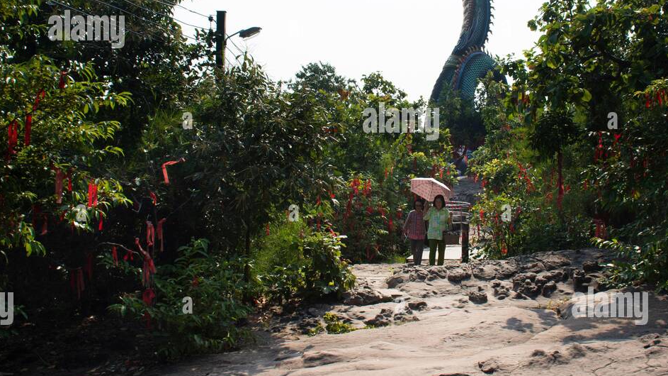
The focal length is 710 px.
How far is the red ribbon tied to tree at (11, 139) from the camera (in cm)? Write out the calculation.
Endpoints: (12, 121), (10, 159)
Real size ≈ 32.5 cm
Apparent size = √((12 - 10)² + (159 - 121)²) = 38 px
Distance = focal length · real size / apparent size = 710 · 32.5 / 38 = 607.2 cm
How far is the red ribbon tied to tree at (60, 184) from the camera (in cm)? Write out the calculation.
Endpoints: (60, 168), (57, 204)
Real size ≈ 33.3 cm
Apparent size = √((60 - 57)² + (204 - 168)²) = 36 px
Distance = focal length · real size / apparent size = 710 · 33.3 / 36 = 656.7 cm
